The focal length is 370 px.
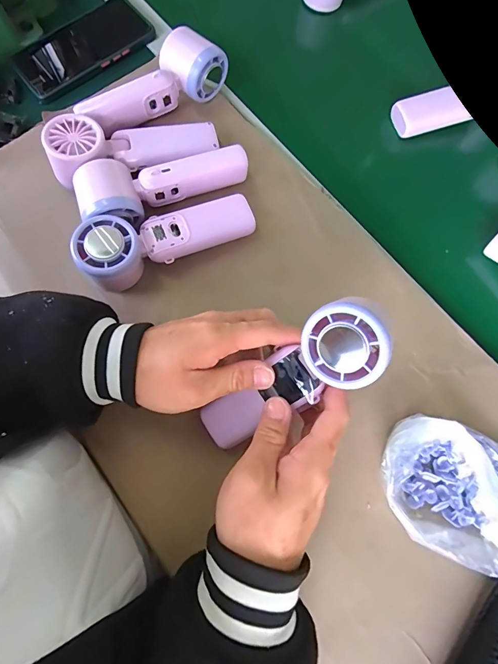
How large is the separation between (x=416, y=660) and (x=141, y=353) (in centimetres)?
31.2

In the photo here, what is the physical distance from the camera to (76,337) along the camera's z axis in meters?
0.252

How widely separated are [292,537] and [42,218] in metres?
0.389

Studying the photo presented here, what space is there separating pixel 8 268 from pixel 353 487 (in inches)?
16.62

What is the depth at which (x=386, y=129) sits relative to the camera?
43.0cm

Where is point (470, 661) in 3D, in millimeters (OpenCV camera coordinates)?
(156, 230, 305)

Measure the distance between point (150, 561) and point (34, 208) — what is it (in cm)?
36.8

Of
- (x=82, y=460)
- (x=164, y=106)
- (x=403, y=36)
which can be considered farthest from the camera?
(x=403, y=36)

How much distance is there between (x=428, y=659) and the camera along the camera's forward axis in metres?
0.322

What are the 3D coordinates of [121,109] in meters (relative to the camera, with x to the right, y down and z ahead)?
(-0.129, -0.224, 0.338)

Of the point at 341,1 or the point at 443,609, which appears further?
the point at 341,1

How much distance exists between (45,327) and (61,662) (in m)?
0.179

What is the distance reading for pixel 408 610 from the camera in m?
0.326

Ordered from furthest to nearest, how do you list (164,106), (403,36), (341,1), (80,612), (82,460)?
(403,36), (341,1), (164,106), (82,460), (80,612)

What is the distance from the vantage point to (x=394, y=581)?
32.9 cm

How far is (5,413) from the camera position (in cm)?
24.9

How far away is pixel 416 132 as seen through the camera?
0.401 meters

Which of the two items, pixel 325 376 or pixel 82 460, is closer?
pixel 325 376

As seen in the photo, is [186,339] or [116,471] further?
[116,471]

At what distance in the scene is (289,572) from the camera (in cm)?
23.6

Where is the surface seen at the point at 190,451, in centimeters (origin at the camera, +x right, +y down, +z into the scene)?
(-5.2, 10.1, 33.6)

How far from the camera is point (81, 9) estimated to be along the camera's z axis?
418 millimetres

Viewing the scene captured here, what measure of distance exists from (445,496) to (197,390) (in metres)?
0.232
